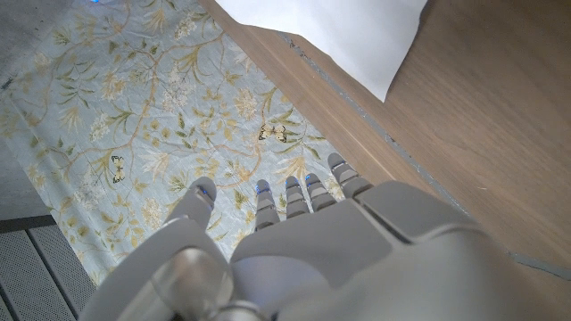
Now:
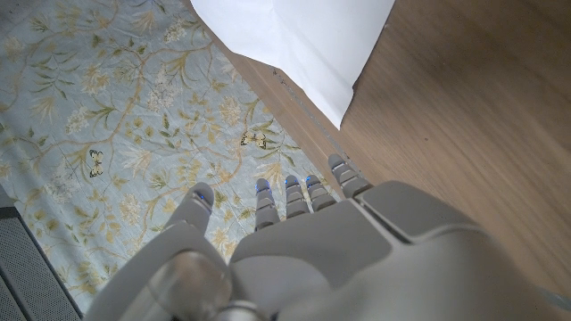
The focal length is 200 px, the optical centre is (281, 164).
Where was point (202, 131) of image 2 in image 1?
[217, 128]
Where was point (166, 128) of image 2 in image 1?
[182, 128]
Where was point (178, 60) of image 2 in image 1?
[190, 55]
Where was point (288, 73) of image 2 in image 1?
[310, 38]
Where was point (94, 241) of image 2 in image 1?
[120, 246]
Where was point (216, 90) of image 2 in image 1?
[230, 83]
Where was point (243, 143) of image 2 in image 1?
[261, 137]
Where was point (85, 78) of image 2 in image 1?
[103, 84]
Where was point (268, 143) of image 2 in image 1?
[288, 135]
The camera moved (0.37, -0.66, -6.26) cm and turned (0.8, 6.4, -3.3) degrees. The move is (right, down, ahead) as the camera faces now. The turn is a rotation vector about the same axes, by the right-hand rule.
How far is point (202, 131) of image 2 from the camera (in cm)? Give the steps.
Same point in image 1: (217, 128)
Lens distortion: small
Corrected for the turn = (217, 128) rotated by (-0.8, -6.4, 3.3) degrees = (194, 125)
Parallax in x = 194 - 202 = -8 px, too small to triangulate
Estimated depth ≈ 63.3 cm
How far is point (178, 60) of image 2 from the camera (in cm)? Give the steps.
Same point in image 1: (190, 55)
Lens distortion: small, but non-square pixels can throw off triangulation
Estimated depth ≈ 66.0 cm
